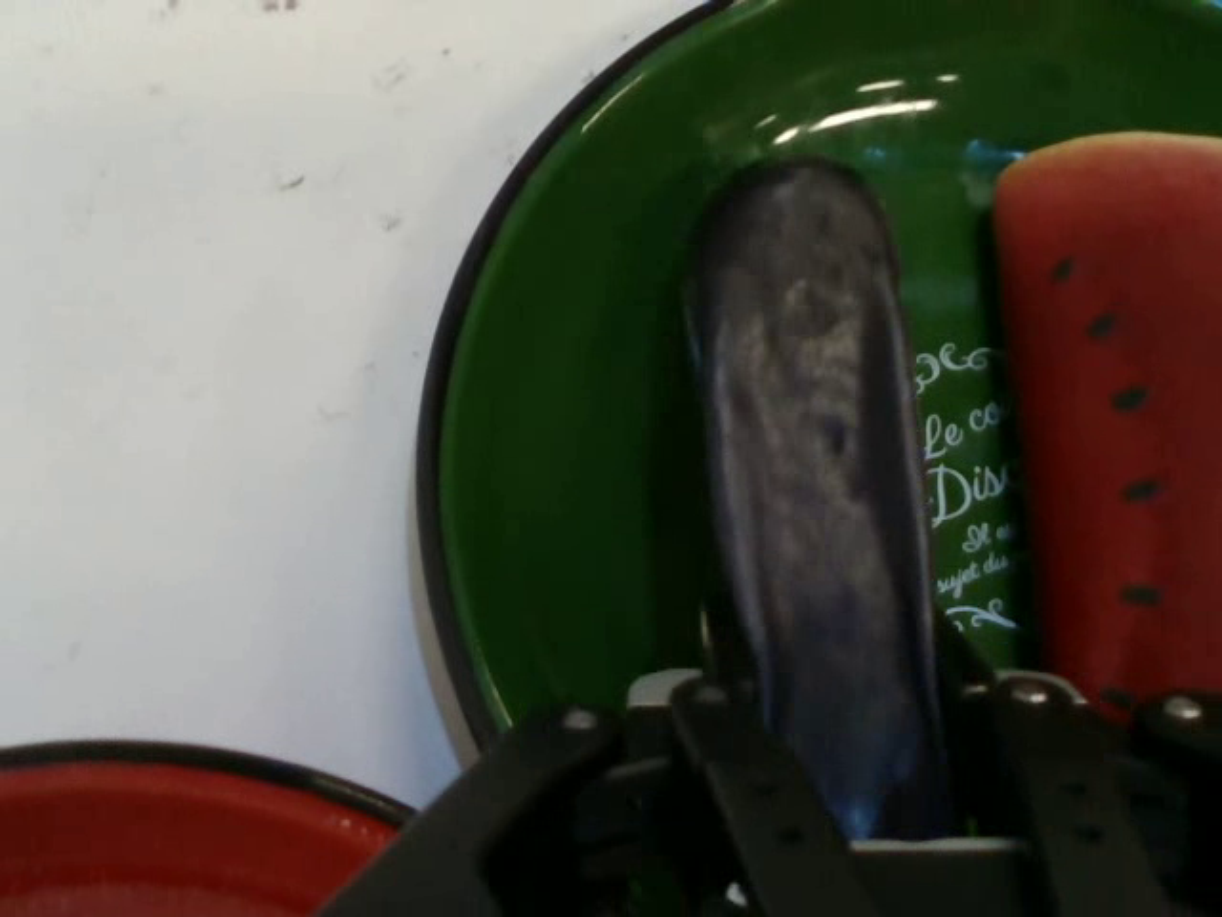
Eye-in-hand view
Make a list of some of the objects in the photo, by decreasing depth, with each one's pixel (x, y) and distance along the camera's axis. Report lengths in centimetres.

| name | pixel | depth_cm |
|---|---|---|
| red watermelon slice | [1110, 247] | 22.8 |
| green plate | [568, 545] | 22.7 |
| red plate | [92, 830] | 19.4 |

